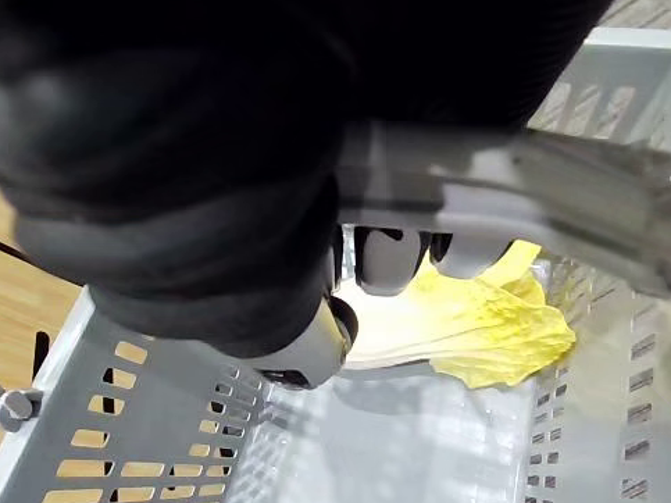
[request] How much farther away does pixel 635,84 sit than pixel 234,317, in metres? Digits only.
[reply] 0.155
[request] Tell me which of the yellow-white cabbage leaf at 486,331 and pixel 111,443 sits nearer to the lens.
[reply] pixel 111,443
[request] I wonder if pixel 649,118 is further away from the camera than pixel 661,443. Write 1 for yes and 0 for no.
[reply] 1
[request] How far away does pixel 300,270 sit from the point where this was shot, in metres? Digits only.
[reply] 0.067
